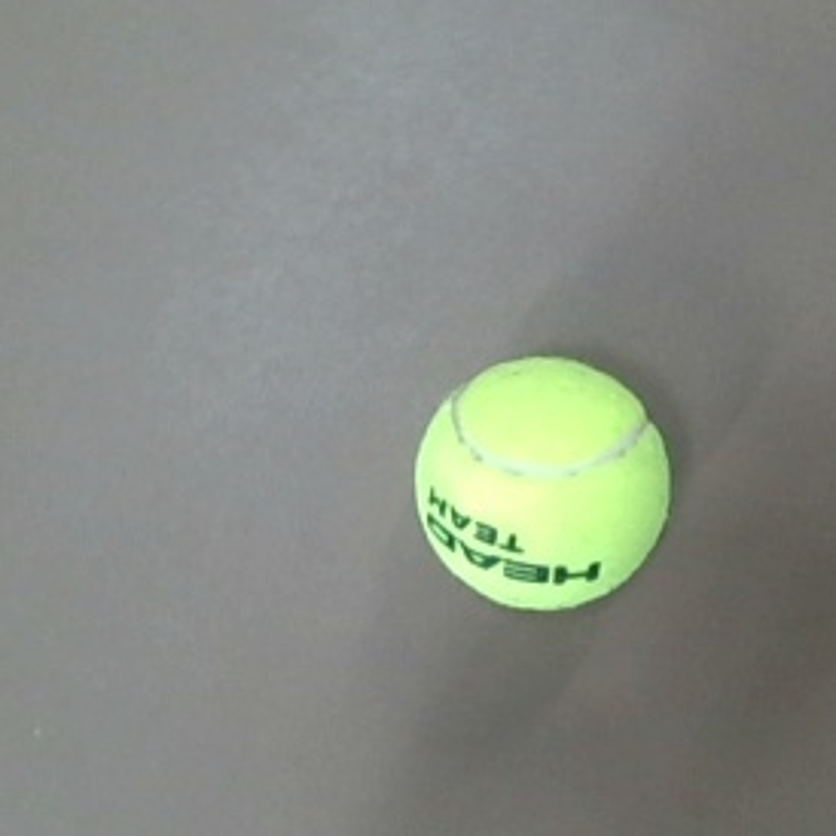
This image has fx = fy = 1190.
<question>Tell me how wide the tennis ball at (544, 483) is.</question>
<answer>0.064 m.</answer>
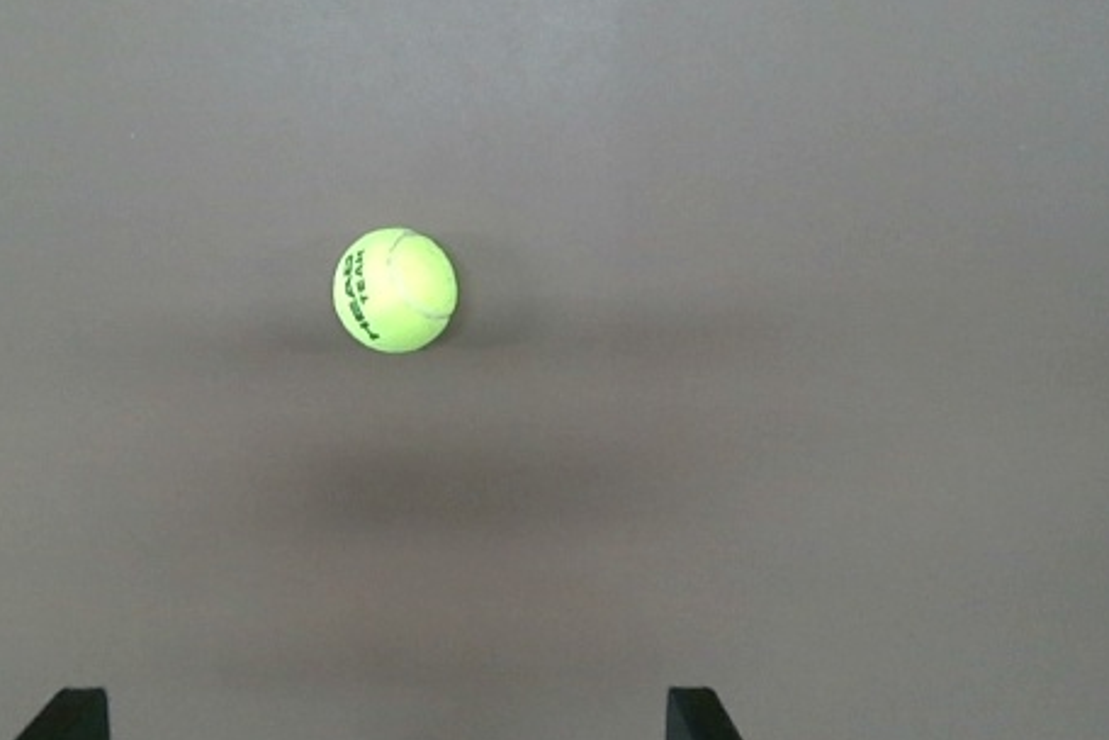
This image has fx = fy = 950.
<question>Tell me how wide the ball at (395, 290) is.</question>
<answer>0.066 m.</answer>
